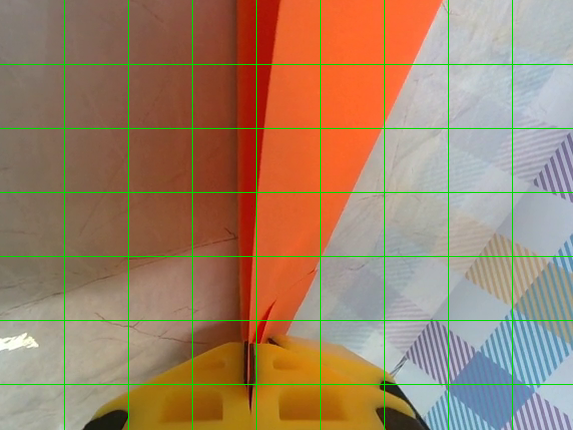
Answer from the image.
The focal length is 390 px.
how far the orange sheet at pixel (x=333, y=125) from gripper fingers 7.0 cm
